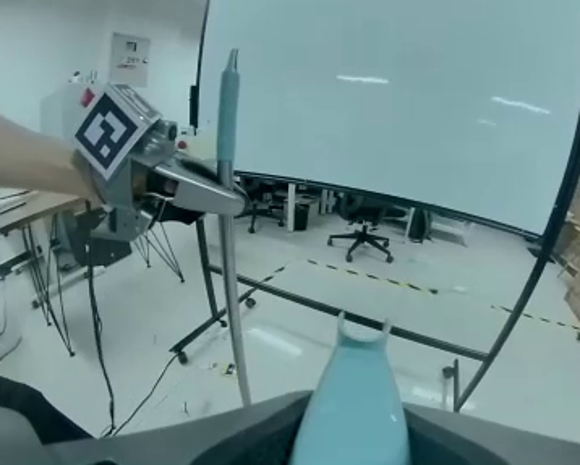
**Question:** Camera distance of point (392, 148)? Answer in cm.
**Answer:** 58.3 centimeters.

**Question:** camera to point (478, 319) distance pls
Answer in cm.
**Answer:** 123.2 centimeters.

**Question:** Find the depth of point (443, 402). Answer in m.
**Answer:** 0.745 meters.

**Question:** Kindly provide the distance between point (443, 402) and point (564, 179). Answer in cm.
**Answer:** 97.8 centimeters.

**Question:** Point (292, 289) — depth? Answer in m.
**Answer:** 1.652 meters.

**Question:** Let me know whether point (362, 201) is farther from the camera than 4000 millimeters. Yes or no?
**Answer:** No.

